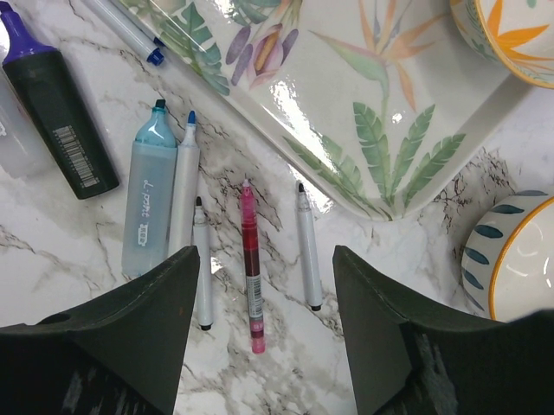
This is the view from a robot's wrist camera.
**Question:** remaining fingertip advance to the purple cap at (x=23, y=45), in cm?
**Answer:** 8.4 cm.

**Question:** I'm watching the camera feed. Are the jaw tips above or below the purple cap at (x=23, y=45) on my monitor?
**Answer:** Below.

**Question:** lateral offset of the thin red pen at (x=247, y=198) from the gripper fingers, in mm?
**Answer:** 13 mm to the left.

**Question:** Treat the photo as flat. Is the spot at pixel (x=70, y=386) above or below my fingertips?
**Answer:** Below.

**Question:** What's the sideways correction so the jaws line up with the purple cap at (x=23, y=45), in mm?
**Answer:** 116 mm to the left.

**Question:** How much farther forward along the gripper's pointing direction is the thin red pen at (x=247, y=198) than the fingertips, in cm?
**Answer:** 5.7 cm.

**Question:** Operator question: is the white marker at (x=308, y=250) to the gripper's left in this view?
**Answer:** No.

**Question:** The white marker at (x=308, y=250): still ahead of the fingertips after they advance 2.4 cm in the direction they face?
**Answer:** Yes.

